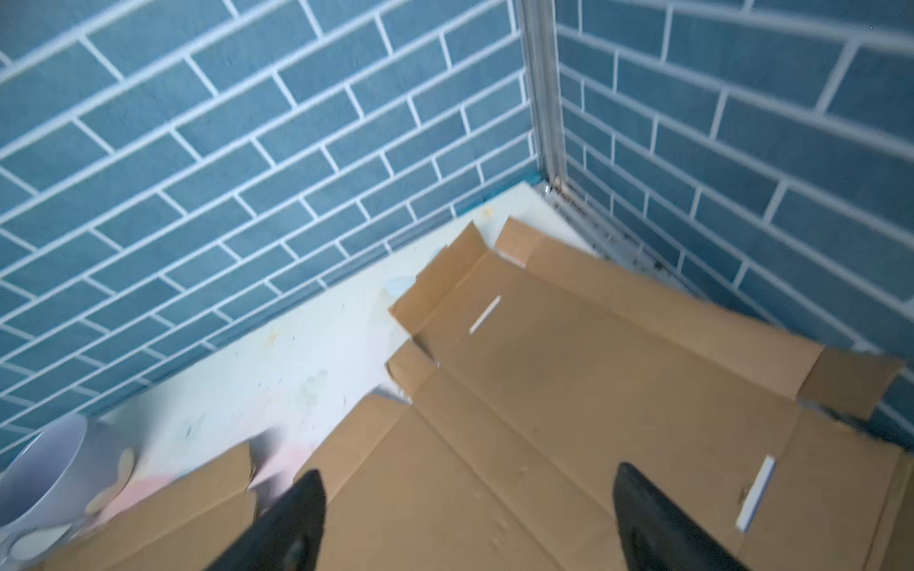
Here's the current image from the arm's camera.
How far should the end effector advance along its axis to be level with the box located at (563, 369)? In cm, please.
Approximately 20.1 centimeters

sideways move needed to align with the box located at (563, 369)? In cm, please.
10.3 centimeters right

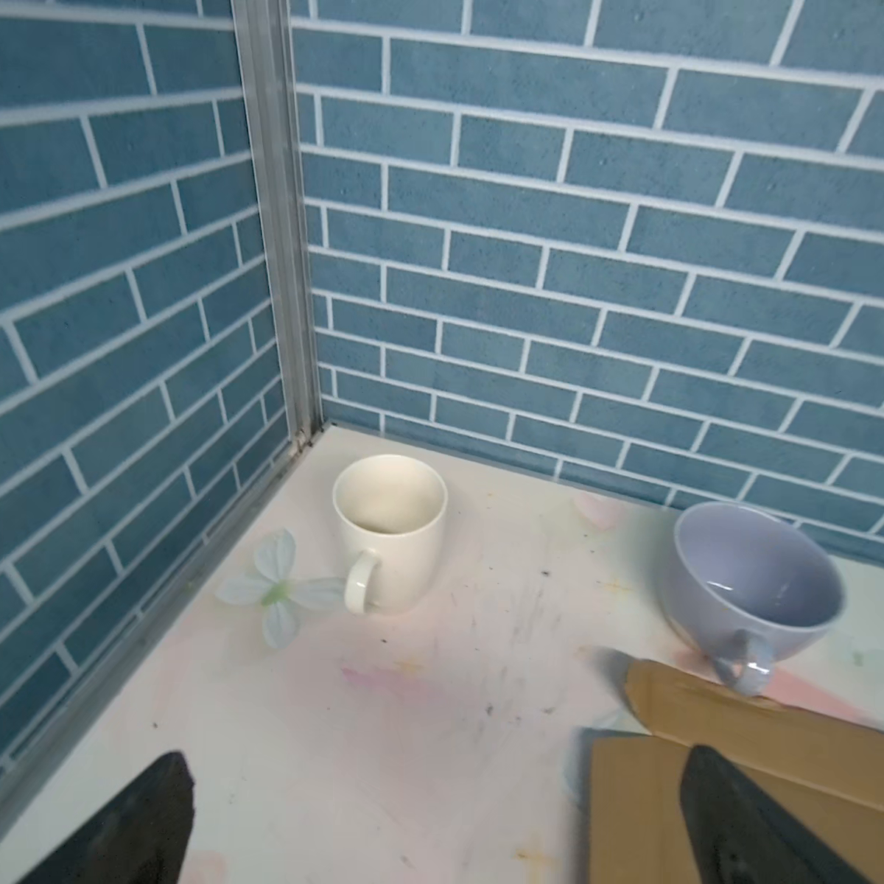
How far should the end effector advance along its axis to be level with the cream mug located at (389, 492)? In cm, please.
Approximately 29.7 centimeters

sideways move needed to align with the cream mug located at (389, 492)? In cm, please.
3.0 centimeters left

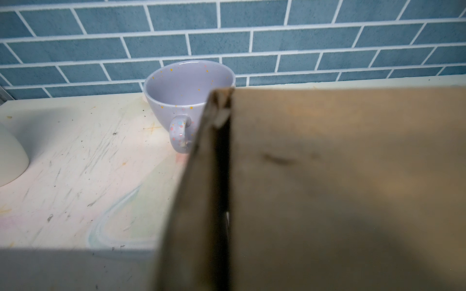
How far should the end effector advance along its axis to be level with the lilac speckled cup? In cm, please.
Approximately 22.2 centimeters

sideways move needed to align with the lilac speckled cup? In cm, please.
7.4 centimeters left

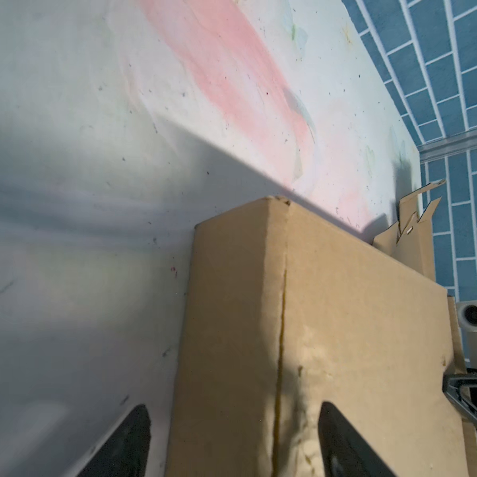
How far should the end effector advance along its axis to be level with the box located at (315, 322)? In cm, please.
Approximately 2.9 centimeters

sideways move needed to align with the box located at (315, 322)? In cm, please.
3.7 centimeters right

